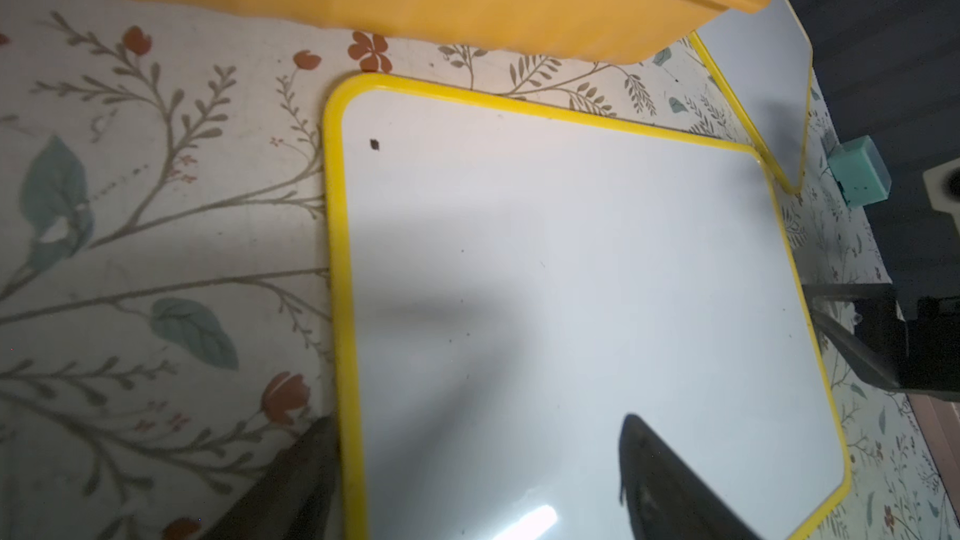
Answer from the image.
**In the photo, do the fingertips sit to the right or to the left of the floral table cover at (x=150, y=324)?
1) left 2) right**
2) right

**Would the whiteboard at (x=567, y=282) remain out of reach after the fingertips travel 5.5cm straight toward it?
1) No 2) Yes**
2) Yes

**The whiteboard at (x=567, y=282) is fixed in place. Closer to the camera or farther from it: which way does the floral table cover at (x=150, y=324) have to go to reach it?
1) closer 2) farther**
2) farther

